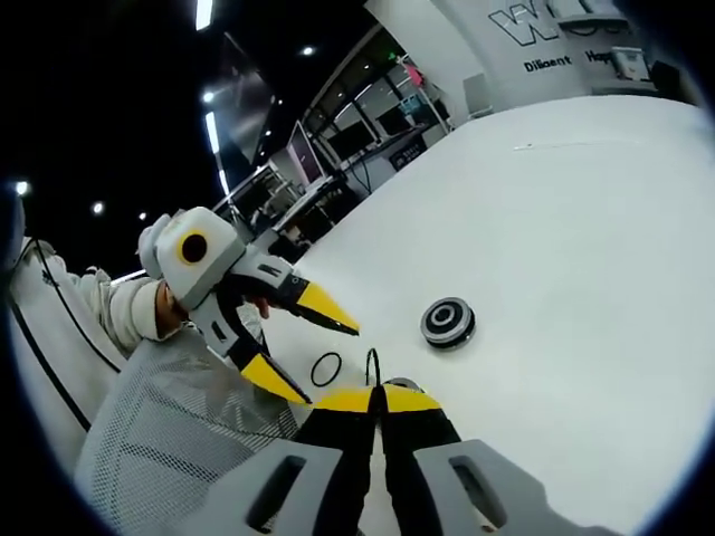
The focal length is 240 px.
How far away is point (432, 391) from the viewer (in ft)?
0.497

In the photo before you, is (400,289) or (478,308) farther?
(400,289)

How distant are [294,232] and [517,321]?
4235 mm

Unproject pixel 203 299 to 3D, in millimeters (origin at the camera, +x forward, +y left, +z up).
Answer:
(168, 141, -22)

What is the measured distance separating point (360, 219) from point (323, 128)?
5063mm

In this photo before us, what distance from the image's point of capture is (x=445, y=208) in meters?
0.353

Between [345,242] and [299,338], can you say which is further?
[345,242]

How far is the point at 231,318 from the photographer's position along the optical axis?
6.66 inches

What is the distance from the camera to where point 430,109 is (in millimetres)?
2111

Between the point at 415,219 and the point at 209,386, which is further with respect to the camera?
the point at 415,219

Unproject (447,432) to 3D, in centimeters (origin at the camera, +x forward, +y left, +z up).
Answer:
(6.1, -2.6, -5.1)

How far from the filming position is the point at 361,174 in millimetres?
2218

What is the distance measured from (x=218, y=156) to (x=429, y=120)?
347.2 cm

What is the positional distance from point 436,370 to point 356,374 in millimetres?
80

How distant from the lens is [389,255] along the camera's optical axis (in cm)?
34.8

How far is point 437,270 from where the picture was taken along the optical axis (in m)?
0.253

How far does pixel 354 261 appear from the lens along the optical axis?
0.406 metres

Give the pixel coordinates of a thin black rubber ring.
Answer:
[371,361]
